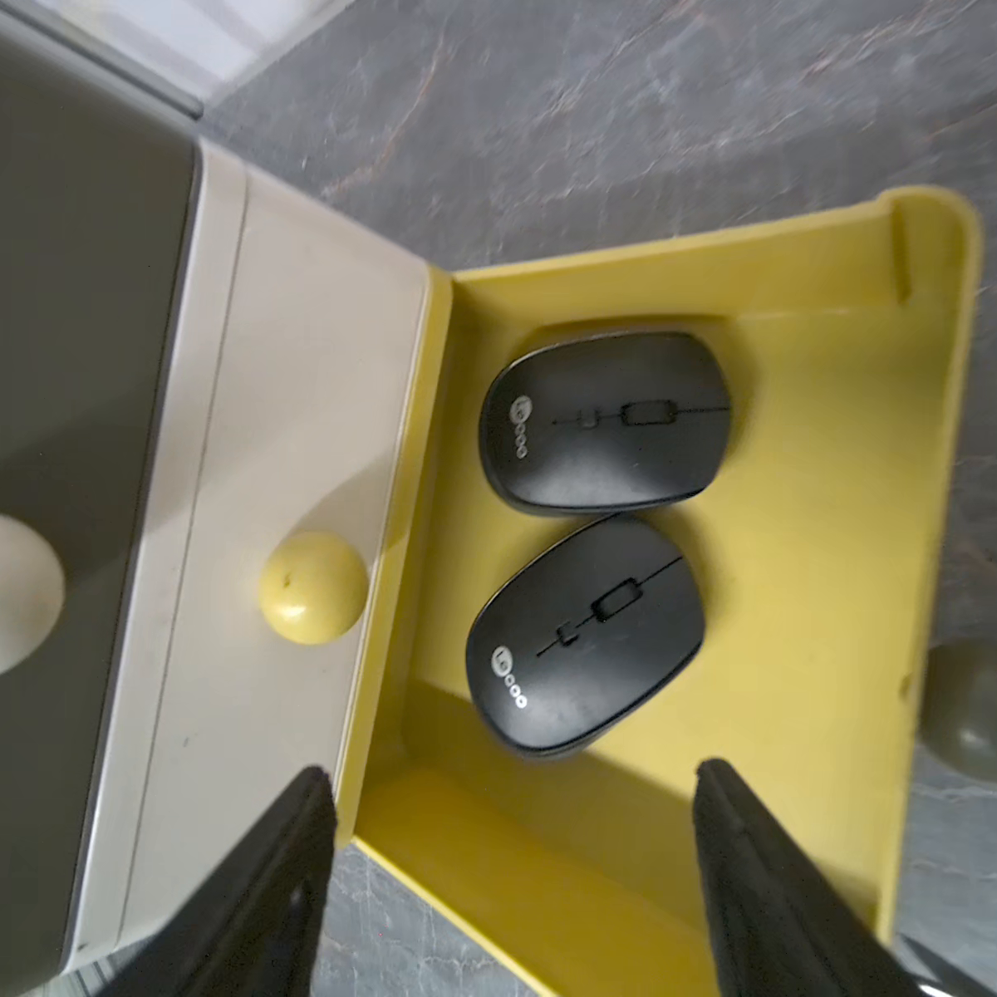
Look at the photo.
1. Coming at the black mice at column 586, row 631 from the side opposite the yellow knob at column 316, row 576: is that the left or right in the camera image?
right
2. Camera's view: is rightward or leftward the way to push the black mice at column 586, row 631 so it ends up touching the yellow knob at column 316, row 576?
leftward
